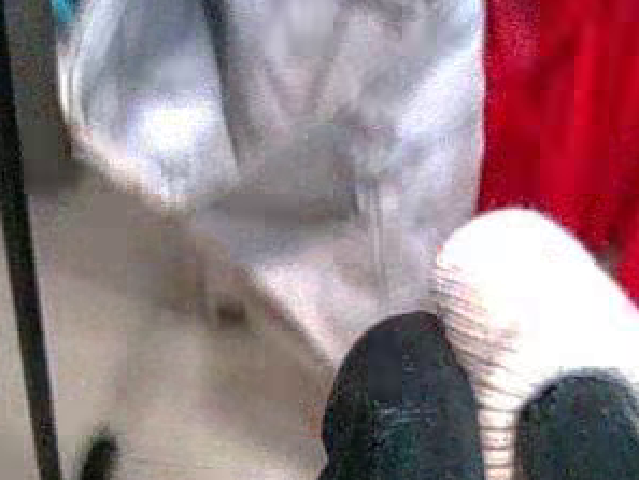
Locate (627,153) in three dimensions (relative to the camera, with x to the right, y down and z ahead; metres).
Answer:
(0.201, -0.056, 0.561)

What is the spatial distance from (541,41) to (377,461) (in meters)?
0.545

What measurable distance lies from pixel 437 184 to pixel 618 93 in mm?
130

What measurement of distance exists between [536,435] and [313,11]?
51.2cm

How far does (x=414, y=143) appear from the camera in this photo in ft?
1.761

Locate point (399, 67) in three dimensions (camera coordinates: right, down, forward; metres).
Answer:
(0.047, -0.100, 0.517)

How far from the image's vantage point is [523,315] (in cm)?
7.7

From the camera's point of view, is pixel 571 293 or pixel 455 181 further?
pixel 455 181

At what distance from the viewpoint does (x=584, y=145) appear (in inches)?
22.42

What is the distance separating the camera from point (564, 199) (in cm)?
58.4

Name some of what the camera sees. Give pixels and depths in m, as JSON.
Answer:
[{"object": "white garment", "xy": [543, 321], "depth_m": 0.077}]

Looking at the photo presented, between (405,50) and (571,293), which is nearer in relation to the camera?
(571,293)

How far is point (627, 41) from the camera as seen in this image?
0.533 meters

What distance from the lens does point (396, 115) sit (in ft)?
1.738

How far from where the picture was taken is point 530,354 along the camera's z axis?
0.075m

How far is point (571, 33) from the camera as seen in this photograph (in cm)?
55.4
